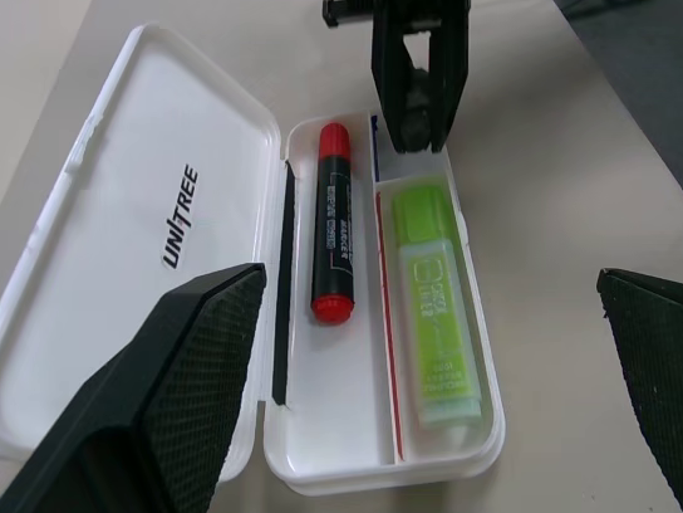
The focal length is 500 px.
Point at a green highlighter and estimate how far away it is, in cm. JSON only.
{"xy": [438, 335], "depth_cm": 21.1}
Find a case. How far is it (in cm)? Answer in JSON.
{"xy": [178, 186], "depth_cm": 18.3}
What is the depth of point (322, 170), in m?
0.266
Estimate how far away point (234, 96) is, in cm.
23.7
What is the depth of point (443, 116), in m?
0.217
